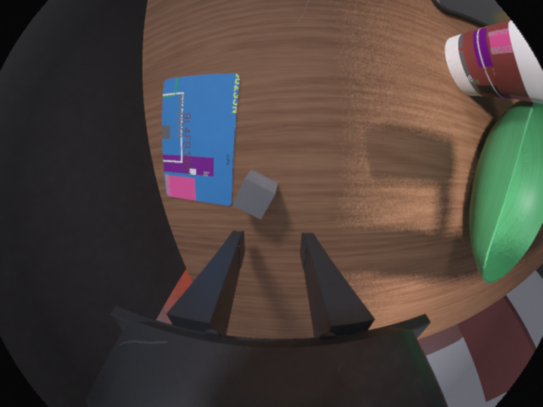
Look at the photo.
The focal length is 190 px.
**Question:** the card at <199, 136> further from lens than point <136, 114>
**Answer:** No

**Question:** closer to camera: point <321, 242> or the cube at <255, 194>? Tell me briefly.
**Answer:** It's the cube at <255, 194>.

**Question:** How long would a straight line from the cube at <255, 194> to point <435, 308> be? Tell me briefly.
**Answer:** That's roughly 30.5 cm.

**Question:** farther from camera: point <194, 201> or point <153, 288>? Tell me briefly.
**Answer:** It's point <153, 288>.

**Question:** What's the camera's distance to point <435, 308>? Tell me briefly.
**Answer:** Around 17.0 cm.

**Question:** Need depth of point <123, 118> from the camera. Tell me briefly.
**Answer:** Depth: 25.2 cm.

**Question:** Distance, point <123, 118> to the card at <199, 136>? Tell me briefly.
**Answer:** approx 30.1 cm

